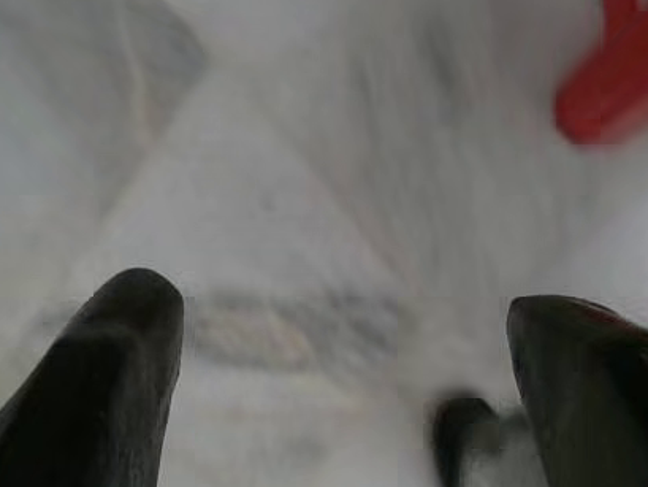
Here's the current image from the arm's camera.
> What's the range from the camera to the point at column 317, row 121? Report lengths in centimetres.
63.9
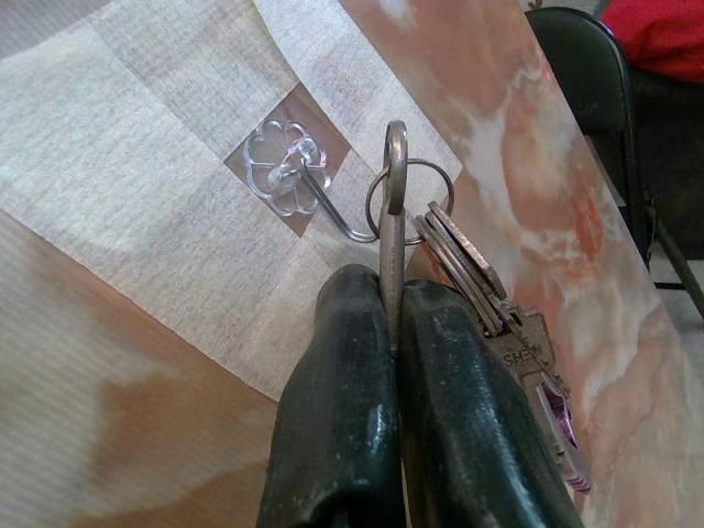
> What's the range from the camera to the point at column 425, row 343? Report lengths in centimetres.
6.8
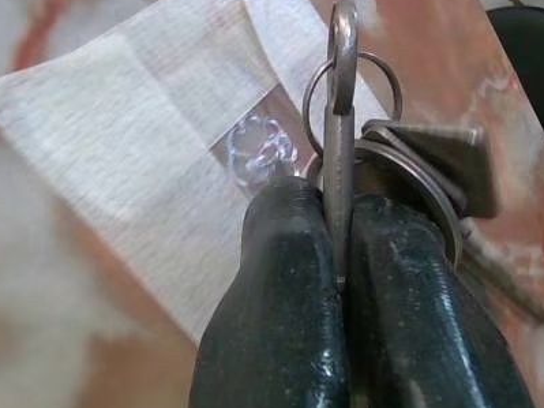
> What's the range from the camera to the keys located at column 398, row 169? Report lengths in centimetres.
10.5
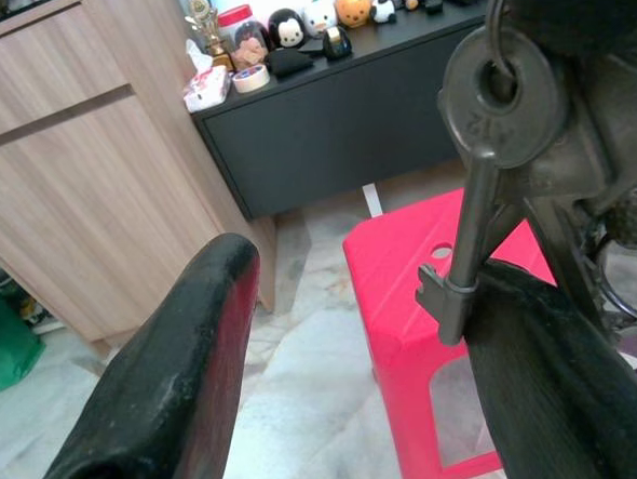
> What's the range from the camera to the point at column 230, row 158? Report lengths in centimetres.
113.4
